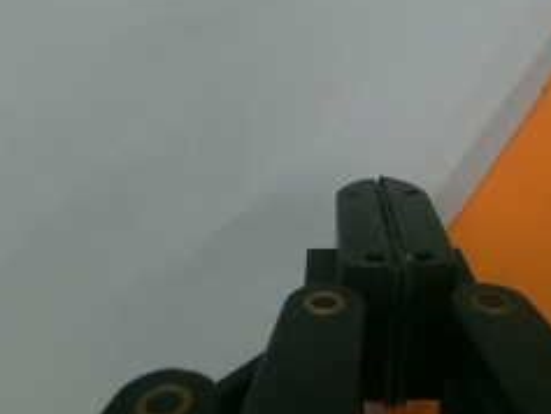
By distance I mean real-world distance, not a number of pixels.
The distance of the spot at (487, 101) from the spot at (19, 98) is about 12.7 cm.
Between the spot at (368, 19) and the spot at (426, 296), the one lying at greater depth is the spot at (368, 19).
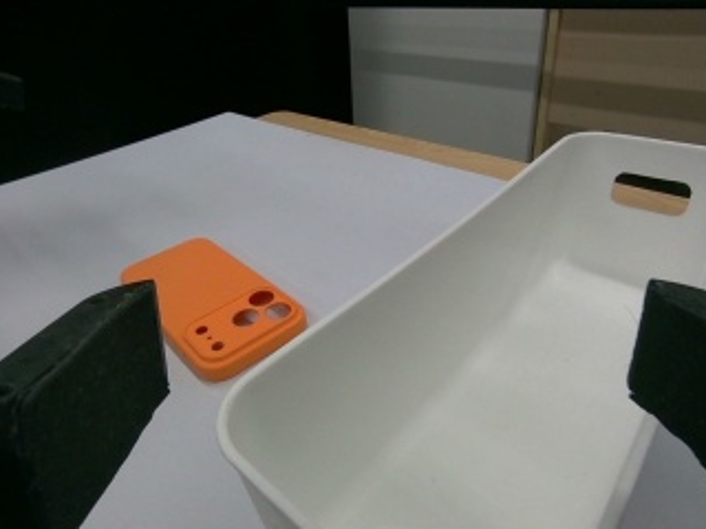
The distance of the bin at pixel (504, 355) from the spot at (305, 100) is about 139.3 cm.
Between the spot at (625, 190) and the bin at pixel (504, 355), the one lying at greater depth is the spot at (625, 190).
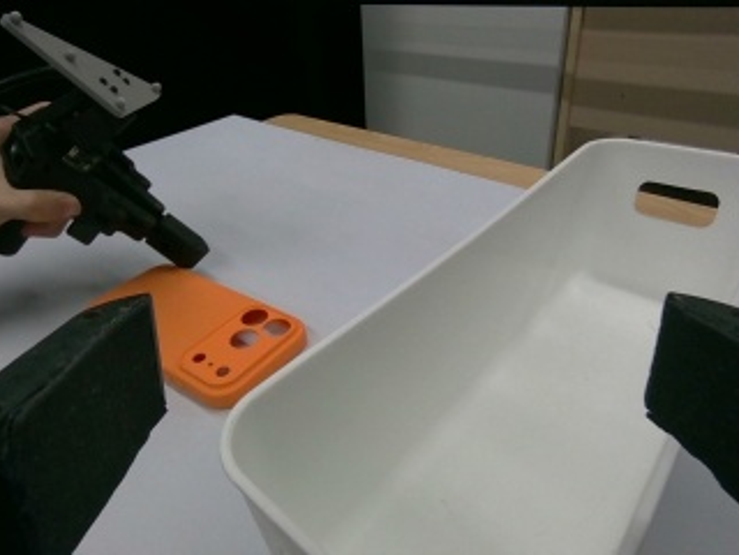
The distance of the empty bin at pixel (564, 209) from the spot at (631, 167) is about 4.7 cm.
